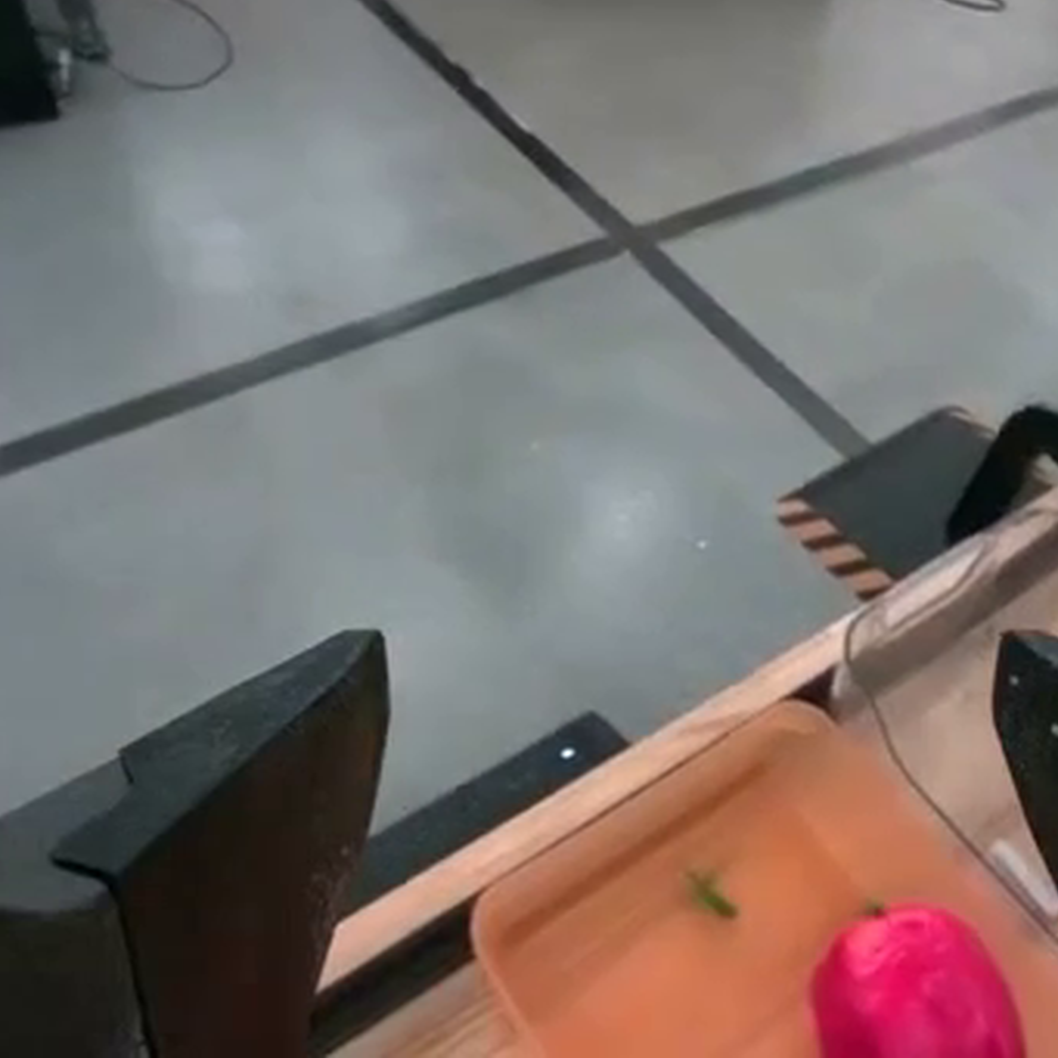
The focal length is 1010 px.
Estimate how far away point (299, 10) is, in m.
2.806
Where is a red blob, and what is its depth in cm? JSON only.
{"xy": [910, 997], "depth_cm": 37.8}
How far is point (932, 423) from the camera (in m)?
1.930
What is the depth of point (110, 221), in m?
2.151
